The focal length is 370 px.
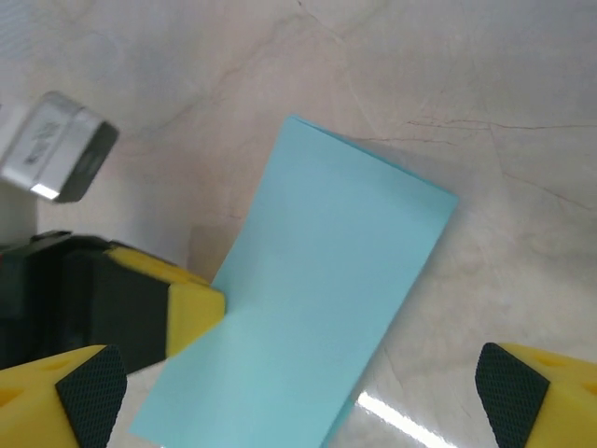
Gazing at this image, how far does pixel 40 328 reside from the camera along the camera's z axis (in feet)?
0.485

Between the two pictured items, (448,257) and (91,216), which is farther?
(91,216)

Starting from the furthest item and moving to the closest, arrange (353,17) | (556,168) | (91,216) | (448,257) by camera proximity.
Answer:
(91,216), (353,17), (448,257), (556,168)

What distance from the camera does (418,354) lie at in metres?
0.143

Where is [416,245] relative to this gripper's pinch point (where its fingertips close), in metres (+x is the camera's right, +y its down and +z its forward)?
(0.046, -0.027, 0.050)

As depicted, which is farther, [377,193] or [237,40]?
[237,40]

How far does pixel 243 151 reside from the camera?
0.197m

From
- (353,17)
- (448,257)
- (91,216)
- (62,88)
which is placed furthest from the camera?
(62,88)

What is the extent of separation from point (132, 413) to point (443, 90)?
0.293 metres

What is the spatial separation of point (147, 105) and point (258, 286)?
152 millimetres

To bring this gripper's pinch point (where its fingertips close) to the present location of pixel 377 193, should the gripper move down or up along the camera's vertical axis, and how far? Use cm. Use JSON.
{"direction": "up", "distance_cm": 4.8}

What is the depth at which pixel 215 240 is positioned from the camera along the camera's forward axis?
8.36 inches

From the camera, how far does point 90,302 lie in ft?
0.516

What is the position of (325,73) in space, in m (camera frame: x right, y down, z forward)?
(0.014, -0.069, 0.166)

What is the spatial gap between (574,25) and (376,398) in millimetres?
150

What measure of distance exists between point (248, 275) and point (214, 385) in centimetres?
6.6

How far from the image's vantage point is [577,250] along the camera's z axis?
0.371ft

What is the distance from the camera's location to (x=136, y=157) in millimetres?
259

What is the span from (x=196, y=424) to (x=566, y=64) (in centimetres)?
23.2

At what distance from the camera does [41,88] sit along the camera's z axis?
358 millimetres

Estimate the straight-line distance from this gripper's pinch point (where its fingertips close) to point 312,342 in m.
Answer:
0.082

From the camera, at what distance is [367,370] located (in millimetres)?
157

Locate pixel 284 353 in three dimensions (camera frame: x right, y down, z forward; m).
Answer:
(-0.005, 0.063, 0.182)

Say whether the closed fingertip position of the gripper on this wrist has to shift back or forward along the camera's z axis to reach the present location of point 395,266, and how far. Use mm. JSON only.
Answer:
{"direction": "forward", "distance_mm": 55}

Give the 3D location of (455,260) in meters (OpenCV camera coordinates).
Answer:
(0.060, 0.013, 0.134)

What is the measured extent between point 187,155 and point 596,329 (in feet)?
0.687

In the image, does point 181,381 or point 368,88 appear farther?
point 181,381
